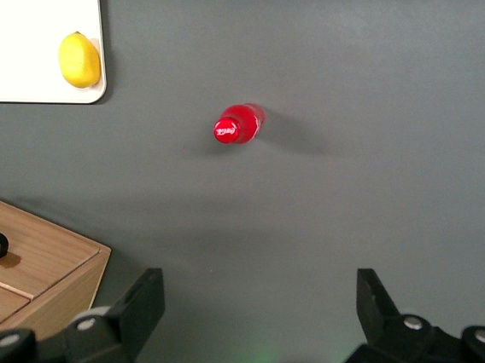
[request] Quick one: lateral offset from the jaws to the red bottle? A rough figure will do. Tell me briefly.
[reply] Should be 3cm to the left.
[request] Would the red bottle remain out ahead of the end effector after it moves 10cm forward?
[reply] yep
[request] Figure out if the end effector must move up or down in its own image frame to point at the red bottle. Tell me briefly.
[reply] Up, in the image.
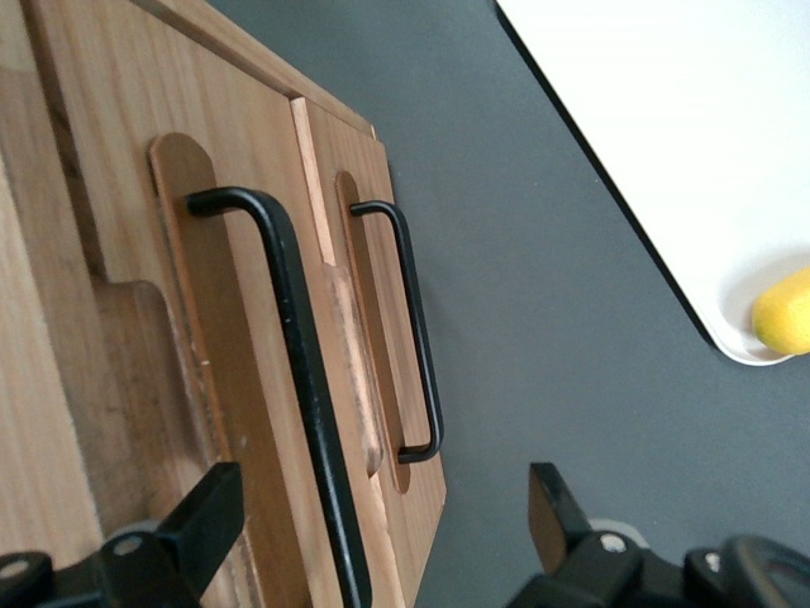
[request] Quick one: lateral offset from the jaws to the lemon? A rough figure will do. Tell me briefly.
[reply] Should be 26cm to the right.
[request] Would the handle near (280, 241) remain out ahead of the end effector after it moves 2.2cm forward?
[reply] nope
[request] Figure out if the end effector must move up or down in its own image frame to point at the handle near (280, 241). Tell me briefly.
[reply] Up, in the image.
